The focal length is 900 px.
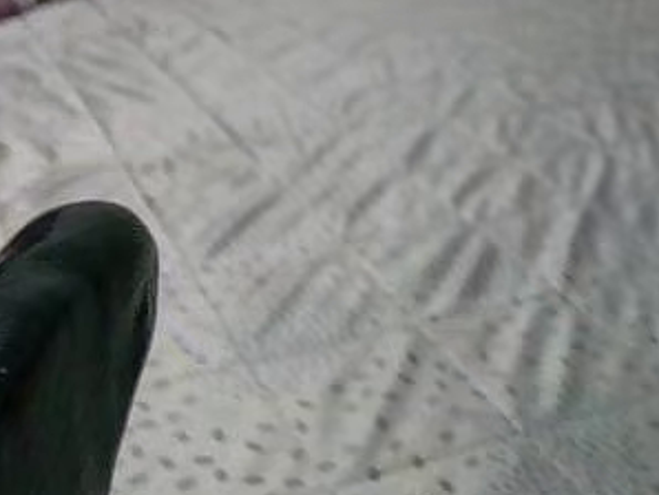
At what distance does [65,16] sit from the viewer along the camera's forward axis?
1.06 m

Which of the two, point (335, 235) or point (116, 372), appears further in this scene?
point (335, 235)

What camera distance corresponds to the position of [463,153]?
0.71 m

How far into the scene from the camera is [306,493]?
1.243 ft

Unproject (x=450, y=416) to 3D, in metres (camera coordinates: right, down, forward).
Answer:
(0.057, 0.079, 0.424)

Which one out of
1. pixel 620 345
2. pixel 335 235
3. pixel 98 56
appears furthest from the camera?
pixel 98 56

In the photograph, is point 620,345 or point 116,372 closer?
point 116,372

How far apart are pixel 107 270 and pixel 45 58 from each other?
88.2cm

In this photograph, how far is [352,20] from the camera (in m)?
1.06

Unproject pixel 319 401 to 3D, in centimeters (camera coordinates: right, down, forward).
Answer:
(-0.4, 7.3, 43.3)

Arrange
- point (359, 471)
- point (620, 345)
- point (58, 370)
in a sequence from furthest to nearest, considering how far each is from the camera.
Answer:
point (620, 345) → point (359, 471) → point (58, 370)

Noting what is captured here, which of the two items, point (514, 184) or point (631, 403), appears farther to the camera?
point (514, 184)

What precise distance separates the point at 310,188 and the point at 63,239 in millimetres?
557

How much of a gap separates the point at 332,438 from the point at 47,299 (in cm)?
34.3

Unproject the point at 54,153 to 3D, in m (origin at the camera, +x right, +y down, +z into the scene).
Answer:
(-0.209, -0.073, 0.696)

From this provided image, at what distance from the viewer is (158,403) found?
432 millimetres

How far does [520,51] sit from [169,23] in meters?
0.40

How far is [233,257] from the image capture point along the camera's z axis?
1.818ft

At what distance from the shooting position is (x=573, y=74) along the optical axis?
89.8 centimetres

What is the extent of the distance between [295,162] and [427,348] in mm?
258

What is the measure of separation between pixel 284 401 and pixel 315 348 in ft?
0.15

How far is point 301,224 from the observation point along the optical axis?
59.4 cm

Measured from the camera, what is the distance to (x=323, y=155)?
698mm
